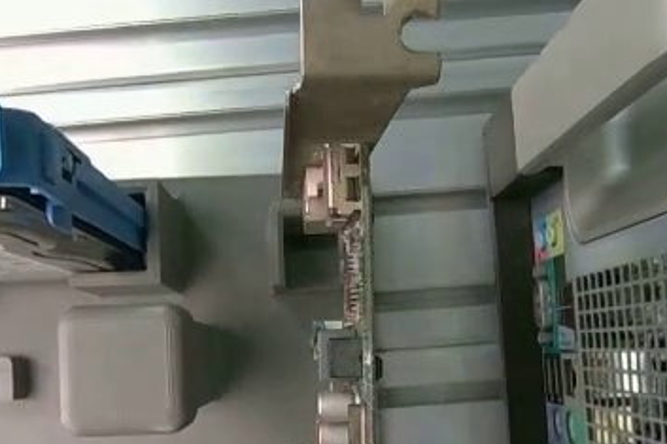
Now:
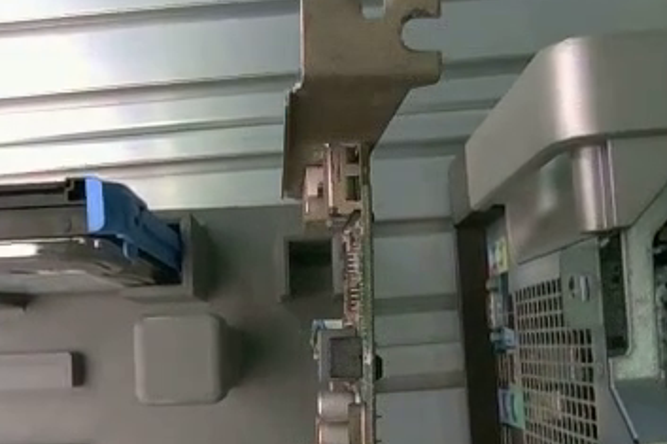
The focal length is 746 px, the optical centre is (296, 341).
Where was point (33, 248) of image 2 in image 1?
out of view
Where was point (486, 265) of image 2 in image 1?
[532, 248]
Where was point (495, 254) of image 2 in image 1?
[546, 232]
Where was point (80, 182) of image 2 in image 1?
out of view
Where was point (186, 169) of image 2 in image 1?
[157, 130]
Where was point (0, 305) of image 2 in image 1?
out of view
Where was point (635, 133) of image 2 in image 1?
out of view
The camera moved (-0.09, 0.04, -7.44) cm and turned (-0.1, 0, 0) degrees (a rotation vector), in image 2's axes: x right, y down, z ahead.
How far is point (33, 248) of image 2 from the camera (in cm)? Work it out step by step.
In image 1: out of view, so can't triangulate
Depth by eye ≈ 23.6 cm
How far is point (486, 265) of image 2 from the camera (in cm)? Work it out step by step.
In image 1: (532, 248)
Lens distortion: small
Corrected for the turn = (532, 248) rotated by (0.1, 0, 0) degrees = (532, 247)
Disparity in x = 532 − 486 = 46 px
Pixels from centre = 532 − 296 = 236 px
Depth = (focal length × move right − pixels from centre × move ahead) ÷ disparity = (746 × (-0.09) − 236 × (-7.44)) ÷ 46 = (-67.14 − (-1755.84)) ÷ 46 = 1688.7 ÷ 46 = 36.7 cm
